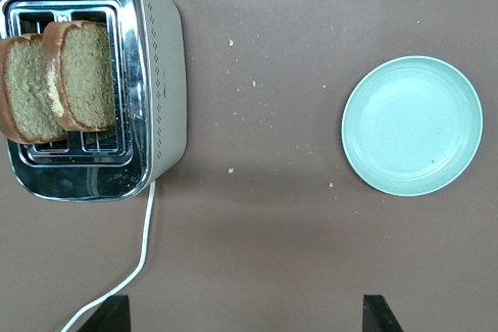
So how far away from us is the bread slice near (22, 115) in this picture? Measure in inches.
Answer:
14.4 inches, roughly.
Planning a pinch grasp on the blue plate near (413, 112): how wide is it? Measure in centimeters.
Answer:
Around 19.7 centimeters, I'd say.
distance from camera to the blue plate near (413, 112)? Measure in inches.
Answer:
Estimated at 22.2 inches.
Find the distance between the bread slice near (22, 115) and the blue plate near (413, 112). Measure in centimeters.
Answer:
Around 47.9 centimeters, point to point.
